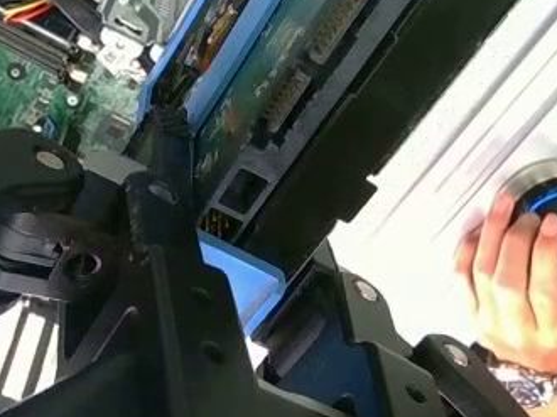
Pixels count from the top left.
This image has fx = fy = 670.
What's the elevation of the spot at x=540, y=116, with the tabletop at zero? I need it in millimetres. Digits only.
0
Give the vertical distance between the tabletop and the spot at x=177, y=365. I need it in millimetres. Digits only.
359
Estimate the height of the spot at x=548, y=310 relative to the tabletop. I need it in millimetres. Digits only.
75
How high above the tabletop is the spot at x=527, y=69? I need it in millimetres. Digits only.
0
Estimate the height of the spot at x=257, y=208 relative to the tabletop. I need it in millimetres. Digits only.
305
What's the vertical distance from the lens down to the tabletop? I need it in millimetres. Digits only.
414
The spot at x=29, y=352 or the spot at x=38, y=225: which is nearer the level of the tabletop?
spot at x=29, y=352
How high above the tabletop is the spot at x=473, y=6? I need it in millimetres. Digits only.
309
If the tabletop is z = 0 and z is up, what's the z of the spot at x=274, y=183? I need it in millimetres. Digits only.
306
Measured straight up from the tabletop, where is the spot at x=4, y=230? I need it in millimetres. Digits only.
328
